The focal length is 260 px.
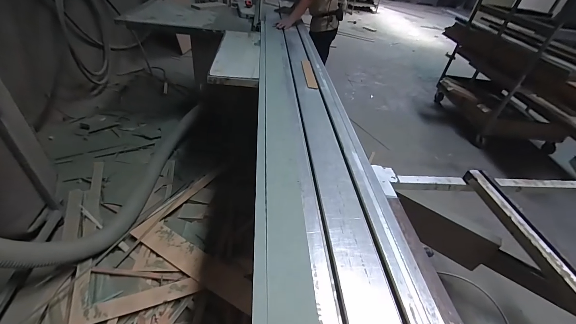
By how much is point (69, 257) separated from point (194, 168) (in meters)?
0.996

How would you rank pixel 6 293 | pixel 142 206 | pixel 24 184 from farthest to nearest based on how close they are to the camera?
pixel 142 206 > pixel 24 184 > pixel 6 293

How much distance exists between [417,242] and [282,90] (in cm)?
86.7

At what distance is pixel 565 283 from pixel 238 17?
91.51 inches

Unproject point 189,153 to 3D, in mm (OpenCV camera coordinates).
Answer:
(-787, -65, 2099)

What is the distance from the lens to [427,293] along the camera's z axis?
0.581 m

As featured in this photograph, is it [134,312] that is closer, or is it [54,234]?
[134,312]

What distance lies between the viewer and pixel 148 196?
1687mm

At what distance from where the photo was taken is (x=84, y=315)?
1102 mm

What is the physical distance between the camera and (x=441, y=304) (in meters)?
0.566

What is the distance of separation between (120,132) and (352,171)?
2.088 m

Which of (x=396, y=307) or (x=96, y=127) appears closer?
(x=396, y=307)

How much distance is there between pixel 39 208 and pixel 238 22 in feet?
5.645

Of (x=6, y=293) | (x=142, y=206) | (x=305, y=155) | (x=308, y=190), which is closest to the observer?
(x=308, y=190)

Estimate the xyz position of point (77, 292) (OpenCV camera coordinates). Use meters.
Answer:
(-0.929, 0.576, 1.159)

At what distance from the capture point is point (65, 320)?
44.41 inches

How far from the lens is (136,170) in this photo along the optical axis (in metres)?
1.826

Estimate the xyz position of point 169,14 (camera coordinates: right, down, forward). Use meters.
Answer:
(-0.873, -1.090, 1.938)

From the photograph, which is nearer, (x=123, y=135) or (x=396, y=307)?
(x=396, y=307)

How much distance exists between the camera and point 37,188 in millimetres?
1319

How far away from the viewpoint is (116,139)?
2.119 meters

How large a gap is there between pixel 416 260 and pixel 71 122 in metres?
2.586

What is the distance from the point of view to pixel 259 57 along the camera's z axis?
60.11 inches
